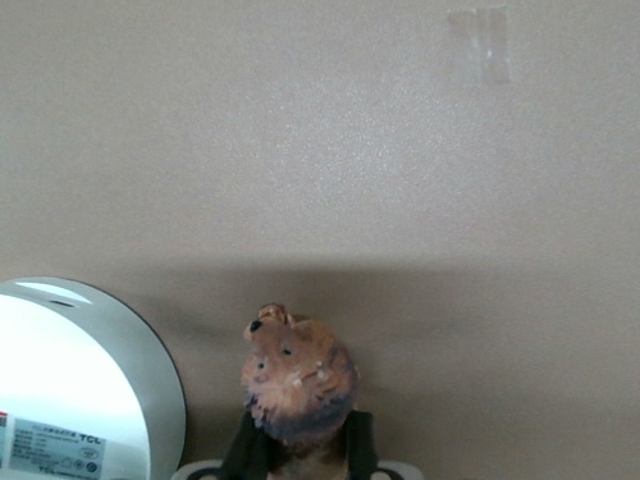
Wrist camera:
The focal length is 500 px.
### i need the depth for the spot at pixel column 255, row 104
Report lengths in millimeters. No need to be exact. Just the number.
197

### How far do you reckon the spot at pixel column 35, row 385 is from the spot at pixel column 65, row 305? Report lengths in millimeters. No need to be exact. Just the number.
30

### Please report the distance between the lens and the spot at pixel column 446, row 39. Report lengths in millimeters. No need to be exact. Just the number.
191

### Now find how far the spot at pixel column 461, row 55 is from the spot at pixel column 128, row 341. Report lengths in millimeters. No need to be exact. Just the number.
167

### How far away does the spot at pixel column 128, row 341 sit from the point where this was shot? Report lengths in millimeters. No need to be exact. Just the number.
187

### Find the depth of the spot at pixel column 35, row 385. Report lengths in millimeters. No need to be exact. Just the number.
178

